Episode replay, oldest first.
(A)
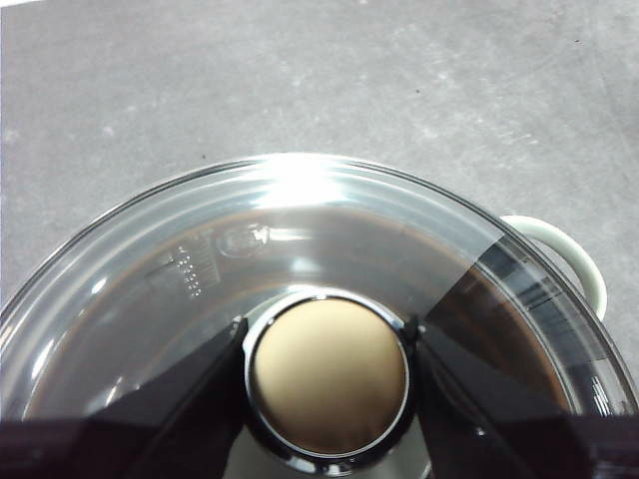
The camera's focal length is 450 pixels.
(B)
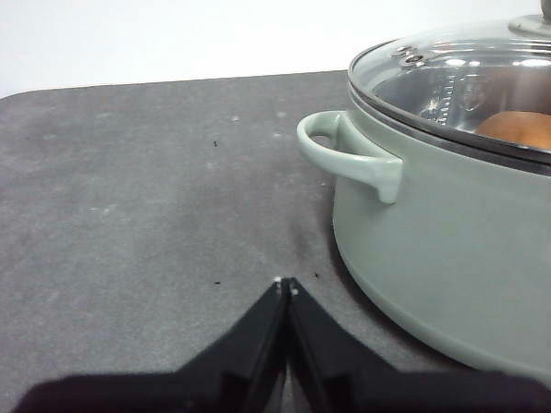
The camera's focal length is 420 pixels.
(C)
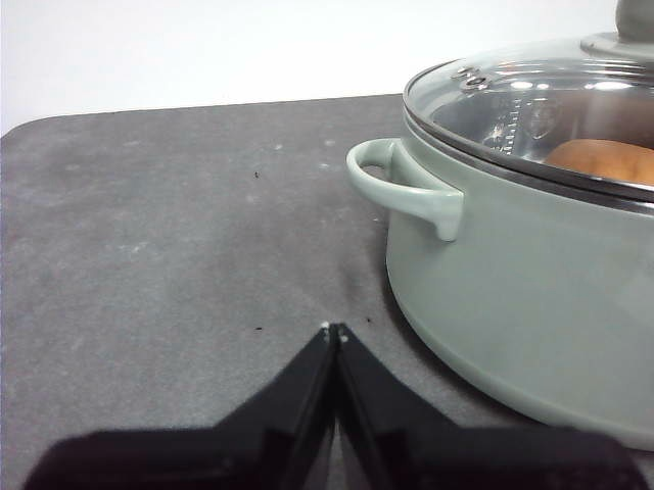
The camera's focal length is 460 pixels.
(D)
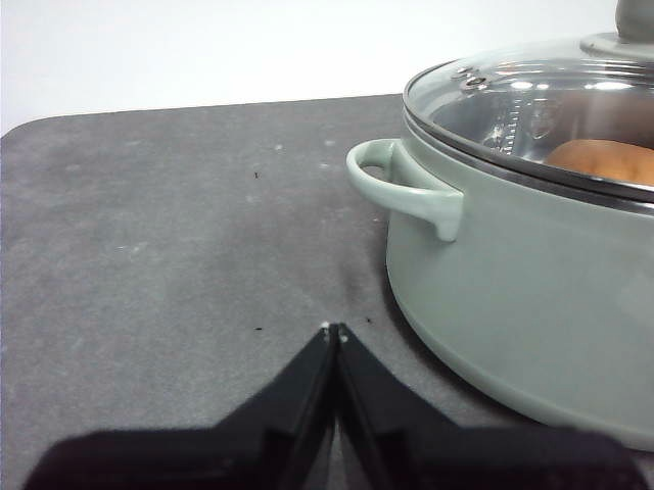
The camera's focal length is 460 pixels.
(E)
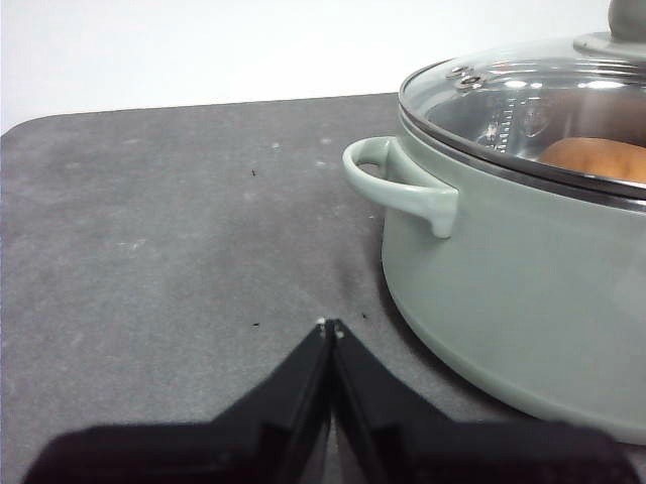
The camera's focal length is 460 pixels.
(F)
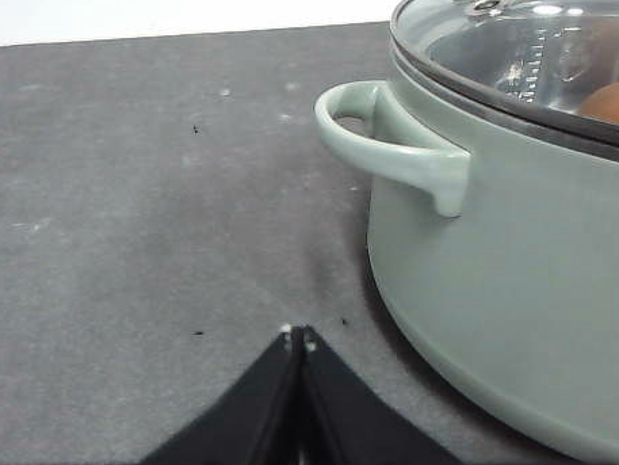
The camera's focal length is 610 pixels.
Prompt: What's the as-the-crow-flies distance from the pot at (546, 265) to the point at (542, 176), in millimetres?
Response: about 29 mm

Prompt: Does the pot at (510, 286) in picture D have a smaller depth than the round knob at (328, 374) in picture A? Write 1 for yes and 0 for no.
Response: 0

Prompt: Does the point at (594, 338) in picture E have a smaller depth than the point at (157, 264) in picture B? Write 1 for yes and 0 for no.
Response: 1

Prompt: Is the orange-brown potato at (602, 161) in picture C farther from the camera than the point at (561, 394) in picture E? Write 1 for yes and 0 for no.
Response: 1

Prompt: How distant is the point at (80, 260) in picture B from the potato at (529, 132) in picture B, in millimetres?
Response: about 336 mm

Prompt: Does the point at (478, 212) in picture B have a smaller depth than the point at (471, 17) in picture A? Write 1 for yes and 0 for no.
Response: 1

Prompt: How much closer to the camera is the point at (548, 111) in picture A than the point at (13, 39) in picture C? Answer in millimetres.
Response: 178 mm

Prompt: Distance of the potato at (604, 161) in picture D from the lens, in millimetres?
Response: about 270 mm

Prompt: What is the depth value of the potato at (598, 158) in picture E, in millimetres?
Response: about 271 mm

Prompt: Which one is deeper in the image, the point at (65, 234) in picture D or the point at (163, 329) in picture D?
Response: the point at (65, 234) in picture D

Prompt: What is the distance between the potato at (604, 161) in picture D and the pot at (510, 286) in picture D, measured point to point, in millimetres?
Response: about 128 mm

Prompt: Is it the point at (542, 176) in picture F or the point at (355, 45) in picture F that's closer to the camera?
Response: the point at (542, 176) in picture F

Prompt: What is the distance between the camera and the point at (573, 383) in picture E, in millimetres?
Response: about 198 mm

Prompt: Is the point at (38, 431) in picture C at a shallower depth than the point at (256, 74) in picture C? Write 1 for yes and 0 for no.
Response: 1

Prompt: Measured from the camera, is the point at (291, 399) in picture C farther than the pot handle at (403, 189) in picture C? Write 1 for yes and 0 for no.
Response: 0

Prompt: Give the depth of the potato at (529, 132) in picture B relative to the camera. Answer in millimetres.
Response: about 266 mm

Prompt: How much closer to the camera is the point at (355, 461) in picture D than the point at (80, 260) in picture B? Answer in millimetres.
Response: 243 mm

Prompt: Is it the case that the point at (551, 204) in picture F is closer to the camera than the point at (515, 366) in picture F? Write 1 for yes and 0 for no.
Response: 1

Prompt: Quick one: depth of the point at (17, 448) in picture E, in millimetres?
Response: about 236 mm

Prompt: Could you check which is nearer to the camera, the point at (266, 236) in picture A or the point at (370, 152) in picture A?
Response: the point at (266, 236) in picture A

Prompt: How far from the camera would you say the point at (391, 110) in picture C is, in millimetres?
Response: about 692 mm

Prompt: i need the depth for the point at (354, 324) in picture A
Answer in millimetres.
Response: about 114 mm

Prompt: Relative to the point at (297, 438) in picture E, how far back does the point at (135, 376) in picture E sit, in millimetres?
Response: about 195 mm

